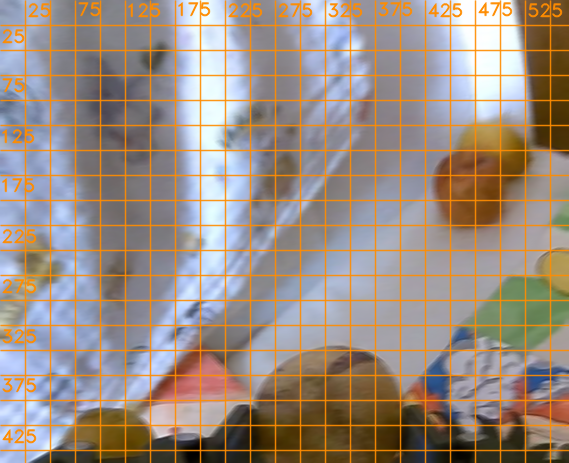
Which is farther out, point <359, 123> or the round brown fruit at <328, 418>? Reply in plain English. Comparing point <359, 123> with the round brown fruit at <328, 418>, the object at greater depth is point <359, 123>.
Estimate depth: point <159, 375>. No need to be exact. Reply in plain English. Point <159, 375> lies at roughly 32 centimetres from the camera.
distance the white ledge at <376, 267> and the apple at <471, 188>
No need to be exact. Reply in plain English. The actual distance between the white ledge at <376, 267> and the apple at <471, 188> is close to 10 centimetres.
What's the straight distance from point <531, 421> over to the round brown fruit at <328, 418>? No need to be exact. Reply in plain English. Straight-line distance, point <531, 421> to the round brown fruit at <328, 418>: 19 centimetres.
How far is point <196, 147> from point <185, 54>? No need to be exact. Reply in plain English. The distance of point <196, 147> from point <185, 54> is about 6 centimetres.
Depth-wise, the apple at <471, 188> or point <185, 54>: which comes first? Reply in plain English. In the depth comparison of the apple at <471, 188> and point <185, 54>, the closer one is point <185, 54>.
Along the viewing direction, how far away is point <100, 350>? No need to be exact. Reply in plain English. Point <100, 350> lies at roughly 28 centimetres from the camera.
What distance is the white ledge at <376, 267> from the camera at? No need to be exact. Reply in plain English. Relative to the camera, the white ledge at <376, 267> sits at a depth of 40 centimetres.
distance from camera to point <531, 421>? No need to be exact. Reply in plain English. The estimated depth of point <531, 421> from the camera is 24 centimetres.
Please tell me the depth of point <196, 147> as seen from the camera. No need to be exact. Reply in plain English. Point <196, 147> appears at a camera distance of 30 centimetres.
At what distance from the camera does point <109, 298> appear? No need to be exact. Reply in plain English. Along the camera's viewing axis, point <109, 298> is 28 centimetres out.
